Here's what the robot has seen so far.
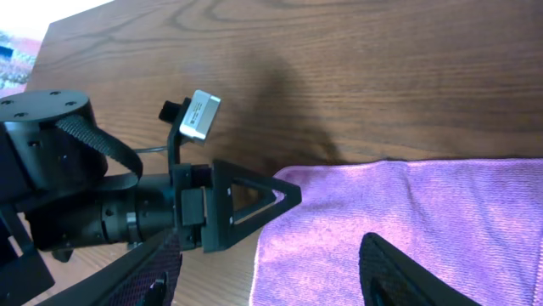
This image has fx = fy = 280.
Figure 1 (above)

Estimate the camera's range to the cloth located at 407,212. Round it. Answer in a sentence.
Seen from the camera, the cloth located at 407,212 lies at a depth of 25 cm.
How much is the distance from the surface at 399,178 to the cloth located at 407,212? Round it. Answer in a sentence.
As the crow flies, the surface at 399,178 to the cloth located at 407,212 is 3 cm.
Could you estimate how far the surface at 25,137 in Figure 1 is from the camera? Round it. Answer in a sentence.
From the look of it, the surface at 25,137 in Figure 1 is 16 cm from the camera.
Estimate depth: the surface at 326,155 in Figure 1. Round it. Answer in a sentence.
The estimated depth of the surface at 326,155 in Figure 1 from the camera is 30 cm.
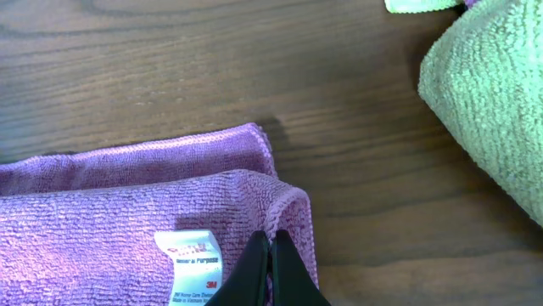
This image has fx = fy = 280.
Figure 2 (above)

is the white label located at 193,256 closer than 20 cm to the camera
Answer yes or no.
Yes.
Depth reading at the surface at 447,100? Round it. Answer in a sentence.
The camera sees the surface at 447,100 at a depth of 14 cm.
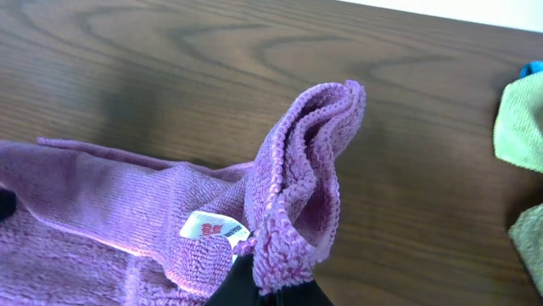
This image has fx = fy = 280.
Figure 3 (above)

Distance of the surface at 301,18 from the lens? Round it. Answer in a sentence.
The surface at 301,18 has a depth from the camera of 31 cm.
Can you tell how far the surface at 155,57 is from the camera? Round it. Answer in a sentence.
From the lens, the surface at 155,57 is about 28 cm away.
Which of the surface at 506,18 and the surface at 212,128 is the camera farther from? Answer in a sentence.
Ranking the surface at 506,18 and the surface at 212,128 by depth, the farther comes out as the surface at 506,18.
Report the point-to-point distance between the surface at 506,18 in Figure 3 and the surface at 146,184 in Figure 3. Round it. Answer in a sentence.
The Euclidean distance from the surface at 506,18 in Figure 3 to the surface at 146,184 in Figure 3 measures 40 cm.
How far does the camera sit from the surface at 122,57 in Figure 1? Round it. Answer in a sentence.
The surface at 122,57 in Figure 1 sits 53 cm from the camera.
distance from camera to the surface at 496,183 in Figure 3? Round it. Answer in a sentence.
The distance from the camera to the surface at 496,183 in Figure 3 is 22 cm.
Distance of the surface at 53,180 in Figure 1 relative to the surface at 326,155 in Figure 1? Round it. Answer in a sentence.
The Euclidean distance from the surface at 326,155 in Figure 1 to the surface at 53,180 in Figure 1 measures 23 cm.
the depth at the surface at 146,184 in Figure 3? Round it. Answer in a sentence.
The surface at 146,184 in Figure 3 appears at a camera distance of 19 cm.
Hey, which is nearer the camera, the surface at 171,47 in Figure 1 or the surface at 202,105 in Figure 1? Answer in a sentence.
When the surface at 171,47 in Figure 1 and the surface at 202,105 in Figure 1 are compared by distance to the camera, the closer is the surface at 202,105 in Figure 1.
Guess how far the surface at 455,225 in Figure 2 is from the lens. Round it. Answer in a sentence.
The range from the camera to the surface at 455,225 in Figure 2 is 14 cm.
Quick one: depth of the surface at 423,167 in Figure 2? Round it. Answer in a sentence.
In camera coordinates, the surface at 423,167 in Figure 2 has a depth of 15 cm.
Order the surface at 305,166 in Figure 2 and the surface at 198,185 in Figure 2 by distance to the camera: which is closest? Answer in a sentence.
Between the surface at 305,166 in Figure 2 and the surface at 198,185 in Figure 2, the one closer to the camera is the surface at 198,185 in Figure 2.
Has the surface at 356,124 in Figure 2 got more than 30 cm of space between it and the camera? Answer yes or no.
No.
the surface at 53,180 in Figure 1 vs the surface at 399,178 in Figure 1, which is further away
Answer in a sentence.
Between the surface at 53,180 in Figure 1 and the surface at 399,178 in Figure 1, the one lying at greater depth is the surface at 399,178 in Figure 1.
